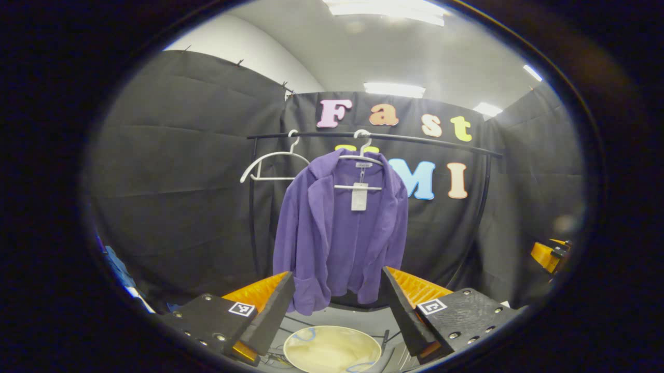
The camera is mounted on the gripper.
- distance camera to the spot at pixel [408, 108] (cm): 116.0
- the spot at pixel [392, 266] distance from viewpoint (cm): 56.8
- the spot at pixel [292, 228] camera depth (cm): 42.1
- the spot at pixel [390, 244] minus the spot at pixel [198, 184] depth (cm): -21.2
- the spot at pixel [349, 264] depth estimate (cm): 52.7
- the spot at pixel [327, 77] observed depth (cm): 238.5
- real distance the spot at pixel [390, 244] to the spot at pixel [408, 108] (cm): 127.2
